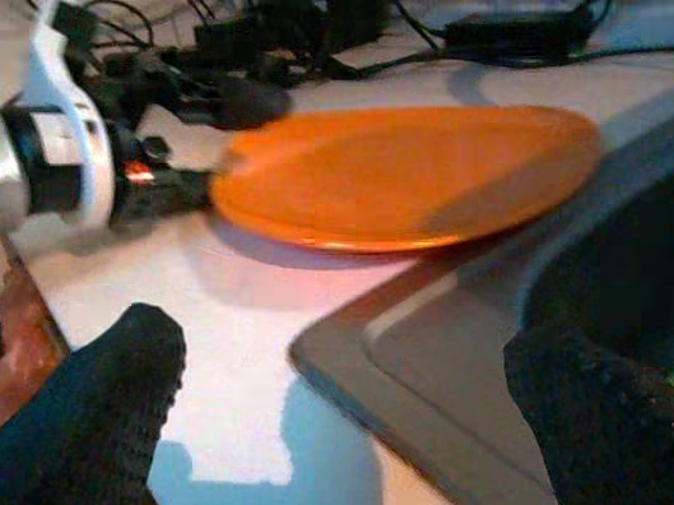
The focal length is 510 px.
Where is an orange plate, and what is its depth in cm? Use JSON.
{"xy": [282, 181], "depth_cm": 33.5}
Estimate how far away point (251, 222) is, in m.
0.274
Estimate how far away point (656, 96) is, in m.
0.382
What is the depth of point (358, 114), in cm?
39.4
